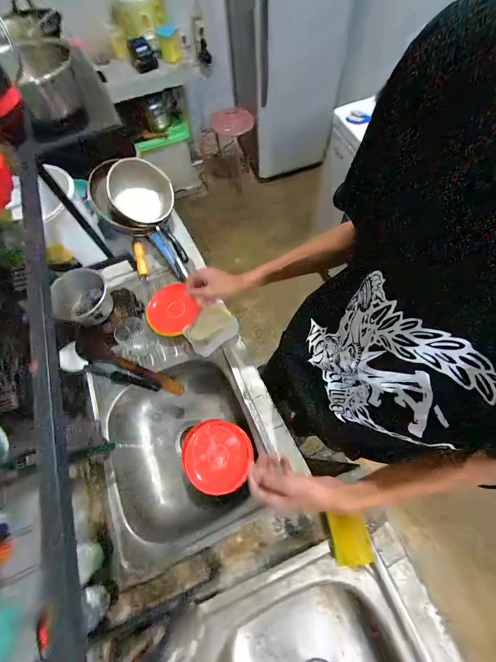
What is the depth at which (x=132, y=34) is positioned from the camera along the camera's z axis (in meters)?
1.302

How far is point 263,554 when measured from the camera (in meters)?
0.557

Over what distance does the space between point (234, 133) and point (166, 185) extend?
51.28 inches

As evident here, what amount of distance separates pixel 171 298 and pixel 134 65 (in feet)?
4.648

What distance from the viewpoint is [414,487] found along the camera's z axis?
0.363 meters

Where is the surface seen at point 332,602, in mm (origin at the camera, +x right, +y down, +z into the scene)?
(213, 682, 659)

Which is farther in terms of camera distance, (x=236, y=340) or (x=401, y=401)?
(x=236, y=340)

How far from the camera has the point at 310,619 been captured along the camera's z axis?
0.630m

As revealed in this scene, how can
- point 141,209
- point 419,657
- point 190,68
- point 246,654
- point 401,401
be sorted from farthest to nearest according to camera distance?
point 190,68
point 141,209
point 246,654
point 419,657
point 401,401

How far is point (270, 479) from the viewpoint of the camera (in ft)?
1.400

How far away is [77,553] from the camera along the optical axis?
52.8 centimetres

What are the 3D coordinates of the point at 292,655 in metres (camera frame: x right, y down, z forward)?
(0.100, 0.726, 0.587)

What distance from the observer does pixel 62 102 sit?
2.832 feet

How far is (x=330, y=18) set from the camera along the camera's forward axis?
15.10 inches

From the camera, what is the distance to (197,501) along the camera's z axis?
2.215ft

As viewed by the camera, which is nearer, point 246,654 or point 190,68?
point 246,654

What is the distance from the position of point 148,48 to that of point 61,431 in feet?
6.046

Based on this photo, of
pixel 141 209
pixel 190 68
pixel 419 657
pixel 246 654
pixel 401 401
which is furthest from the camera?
pixel 190 68

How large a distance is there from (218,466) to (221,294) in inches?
16.10

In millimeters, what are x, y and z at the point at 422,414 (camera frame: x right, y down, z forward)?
(204, 98, 307)

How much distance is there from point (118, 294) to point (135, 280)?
3.79 inches

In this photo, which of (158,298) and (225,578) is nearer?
(225,578)

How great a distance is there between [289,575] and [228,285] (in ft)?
1.989
